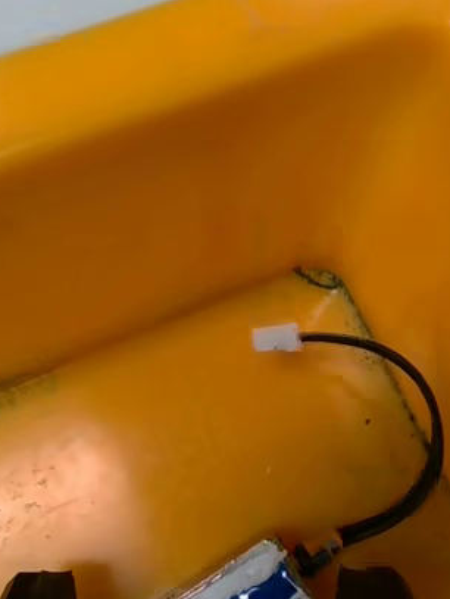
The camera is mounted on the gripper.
- range to the spot at x=228, y=71: 7.1 centimetres
- the spot at x=40, y=158 depth from viewpoint: 6.9 centimetres
- the spot at x=427, y=411 depth: 11.9 centimetres
- deeper of the spot at x=166, y=114 and the spot at x=122, y=303: the spot at x=122, y=303
- dist the spot at x=177, y=371 to the spot at x=427, y=411: 5.3 centimetres
- the spot at x=81, y=534 range from camera: 11.3 centimetres
- distance camera to the spot at x=177, y=371: 12.5 centimetres
